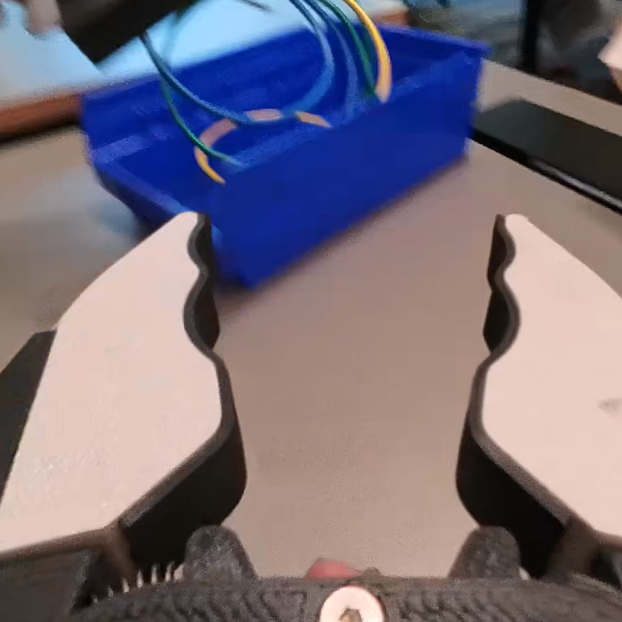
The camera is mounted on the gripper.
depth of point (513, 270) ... 0.101 metres
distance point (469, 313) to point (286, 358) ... 0.122 metres
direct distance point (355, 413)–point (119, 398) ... 0.232 metres
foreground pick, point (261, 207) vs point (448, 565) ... point (448, 565)
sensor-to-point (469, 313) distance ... 0.347 metres
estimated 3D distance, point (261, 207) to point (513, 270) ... 0.264 metres
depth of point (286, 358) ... 0.340 metres
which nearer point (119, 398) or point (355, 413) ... point (119, 398)
